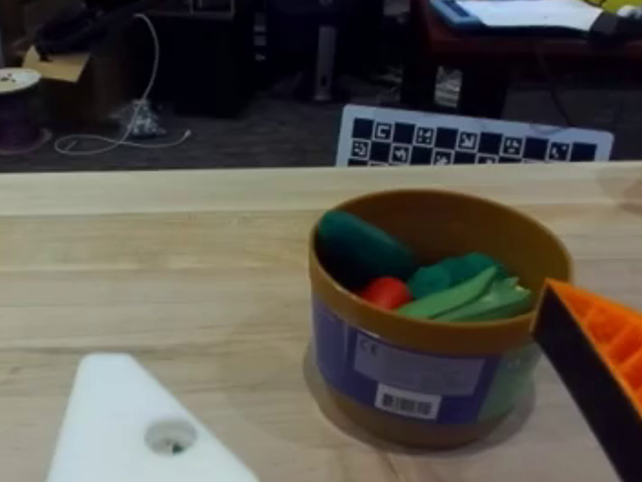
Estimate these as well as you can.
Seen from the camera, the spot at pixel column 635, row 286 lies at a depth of 0.52 m.
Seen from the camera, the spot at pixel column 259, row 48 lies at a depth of 3.60 m.
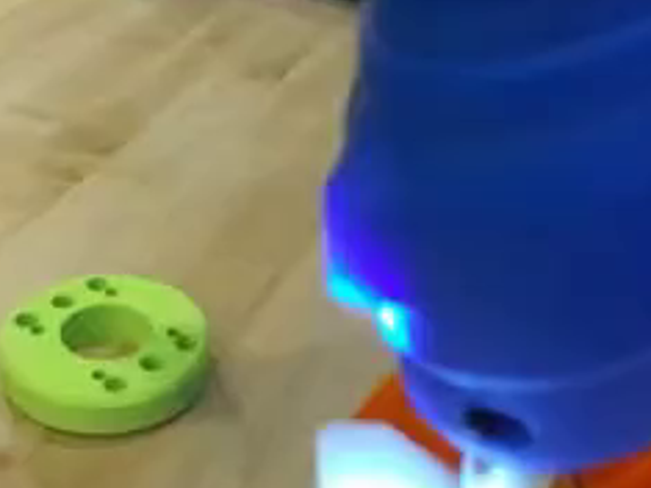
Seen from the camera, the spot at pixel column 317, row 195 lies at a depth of 0.56 m.
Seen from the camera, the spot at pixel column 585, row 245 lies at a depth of 0.11 m.
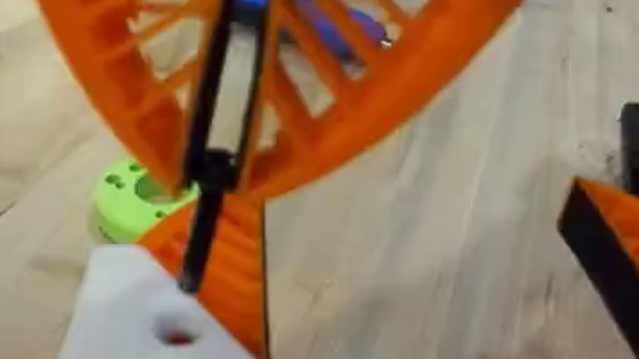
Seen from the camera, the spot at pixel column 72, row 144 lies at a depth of 0.48 m.
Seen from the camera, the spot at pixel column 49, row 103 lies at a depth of 0.52 m.
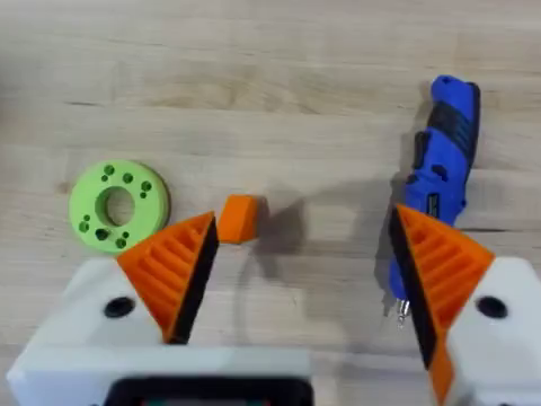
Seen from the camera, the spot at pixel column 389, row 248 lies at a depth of 0.39 m.
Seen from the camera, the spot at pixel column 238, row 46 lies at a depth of 0.41 m.
